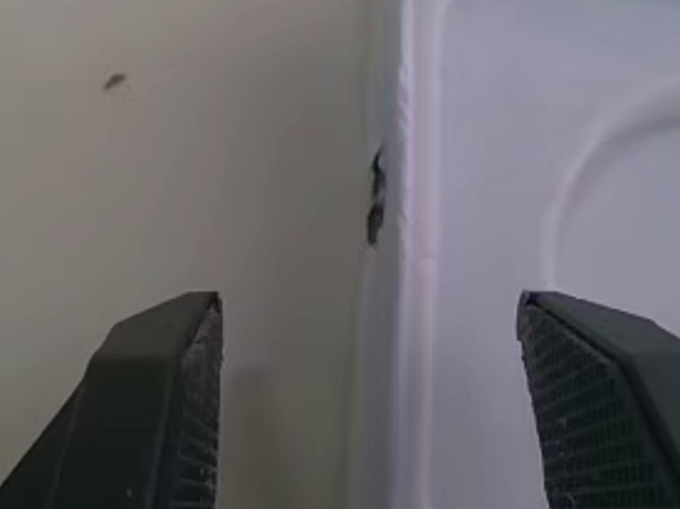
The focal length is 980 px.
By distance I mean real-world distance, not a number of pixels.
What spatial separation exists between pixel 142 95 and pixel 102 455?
0.068 metres

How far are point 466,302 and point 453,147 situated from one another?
0.018 meters

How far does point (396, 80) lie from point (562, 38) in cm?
2.3

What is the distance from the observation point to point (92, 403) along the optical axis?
72mm

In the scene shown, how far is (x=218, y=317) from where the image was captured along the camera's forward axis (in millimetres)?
94

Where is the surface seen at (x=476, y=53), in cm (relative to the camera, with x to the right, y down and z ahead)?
(1.6, -2.3, 11.4)

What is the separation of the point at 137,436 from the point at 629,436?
3.5 centimetres

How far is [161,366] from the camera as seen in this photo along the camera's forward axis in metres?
0.076

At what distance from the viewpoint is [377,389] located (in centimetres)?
10.1

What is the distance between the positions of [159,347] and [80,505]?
1.8 cm

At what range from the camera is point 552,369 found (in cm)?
8.8

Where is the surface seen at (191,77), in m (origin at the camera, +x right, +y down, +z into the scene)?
(-0.020, -0.023, 0.127)

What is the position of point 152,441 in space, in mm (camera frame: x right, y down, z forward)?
(-13, 13, 69)

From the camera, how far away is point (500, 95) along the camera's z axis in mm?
115

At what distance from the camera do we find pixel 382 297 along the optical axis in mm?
103

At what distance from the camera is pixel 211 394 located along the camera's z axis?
8.9cm

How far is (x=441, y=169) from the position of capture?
11.1cm
